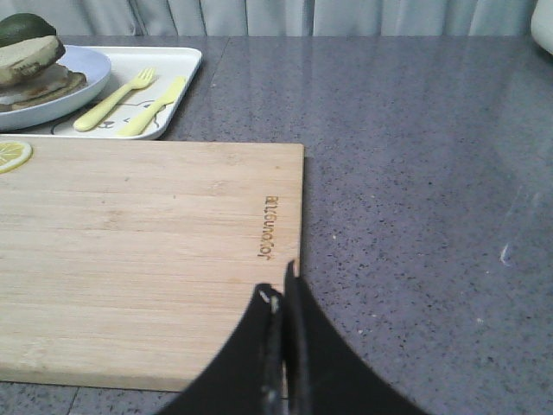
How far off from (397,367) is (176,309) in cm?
13.3

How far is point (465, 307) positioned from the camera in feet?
0.902

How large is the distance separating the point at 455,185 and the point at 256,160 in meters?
0.179

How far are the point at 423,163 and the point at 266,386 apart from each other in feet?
1.221

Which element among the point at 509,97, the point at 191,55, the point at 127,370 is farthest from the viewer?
the point at 191,55

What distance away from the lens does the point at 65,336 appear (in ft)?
0.805

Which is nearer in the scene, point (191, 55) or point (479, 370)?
point (479, 370)

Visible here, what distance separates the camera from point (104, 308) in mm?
260

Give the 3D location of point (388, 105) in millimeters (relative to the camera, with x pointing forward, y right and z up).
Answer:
(508, 136, 110)

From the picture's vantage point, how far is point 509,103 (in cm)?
50.5

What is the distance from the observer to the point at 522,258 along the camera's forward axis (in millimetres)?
309

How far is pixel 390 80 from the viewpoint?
0.563 metres

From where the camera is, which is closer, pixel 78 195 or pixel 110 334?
pixel 110 334

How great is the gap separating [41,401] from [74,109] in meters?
0.330

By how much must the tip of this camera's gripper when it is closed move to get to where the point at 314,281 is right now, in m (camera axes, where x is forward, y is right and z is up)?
(0.177, 0.025, -0.026)

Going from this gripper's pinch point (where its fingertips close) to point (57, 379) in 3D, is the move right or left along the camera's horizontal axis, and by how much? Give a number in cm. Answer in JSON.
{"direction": "left", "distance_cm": 12.1}

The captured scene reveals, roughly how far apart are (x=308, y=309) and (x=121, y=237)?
243mm

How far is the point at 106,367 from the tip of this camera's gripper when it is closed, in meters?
0.158

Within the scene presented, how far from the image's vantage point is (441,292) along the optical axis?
0.285 meters

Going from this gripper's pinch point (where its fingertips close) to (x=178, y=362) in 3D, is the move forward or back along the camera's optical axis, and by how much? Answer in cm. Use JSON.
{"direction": "forward", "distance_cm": 11.5}

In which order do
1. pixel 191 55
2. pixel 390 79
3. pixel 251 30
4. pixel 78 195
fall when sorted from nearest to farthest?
pixel 78 195
pixel 390 79
pixel 191 55
pixel 251 30

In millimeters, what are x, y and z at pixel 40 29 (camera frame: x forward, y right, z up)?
(589, -320, 230)

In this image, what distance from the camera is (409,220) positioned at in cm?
34.3

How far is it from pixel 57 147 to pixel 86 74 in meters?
0.170

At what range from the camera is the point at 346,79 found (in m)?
0.570

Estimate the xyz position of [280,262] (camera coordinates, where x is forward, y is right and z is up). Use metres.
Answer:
(0.286, 0.004, -0.044)

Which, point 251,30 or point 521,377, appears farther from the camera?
point 251,30
